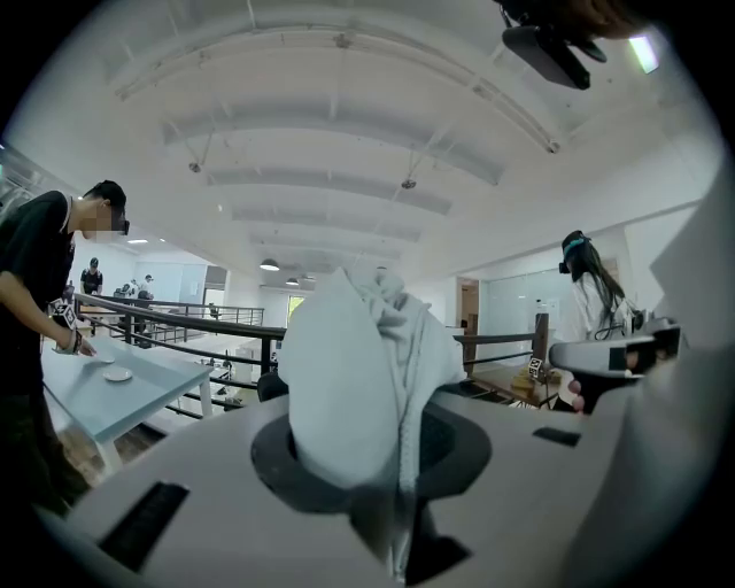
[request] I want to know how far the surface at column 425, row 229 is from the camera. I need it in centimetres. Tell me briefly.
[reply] The surface at column 425, row 229 sits 425.6 cm from the camera.
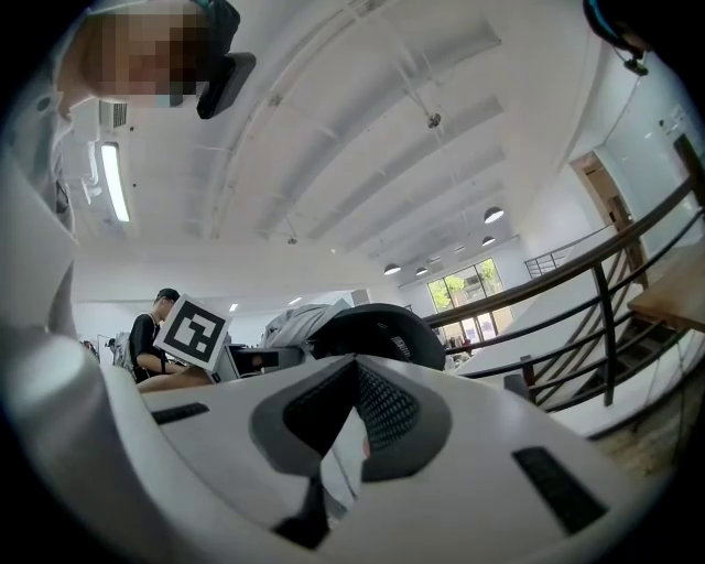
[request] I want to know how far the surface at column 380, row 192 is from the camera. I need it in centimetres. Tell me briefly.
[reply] The surface at column 380, row 192 sits 340.5 cm from the camera.
